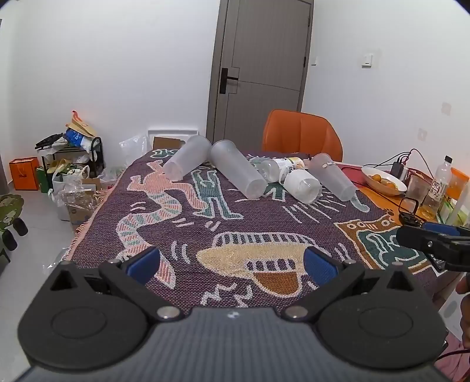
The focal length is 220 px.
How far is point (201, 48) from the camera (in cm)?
153.9
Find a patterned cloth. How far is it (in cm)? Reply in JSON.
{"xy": [229, 249], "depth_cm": 33.8}
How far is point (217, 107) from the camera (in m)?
1.81
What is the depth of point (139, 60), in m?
1.47
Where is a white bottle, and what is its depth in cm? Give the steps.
Pixel: (275, 170)
Opposite edges: (280, 158), (281, 183)
Size in the image = √((281 − 280)² + (183 − 158)²) = 25 px
Actual size ≈ 6.6 cm
Depth = focal length × actual size ÷ size in the image = 220 × 6.6 ÷ 25 = 58.1 cm
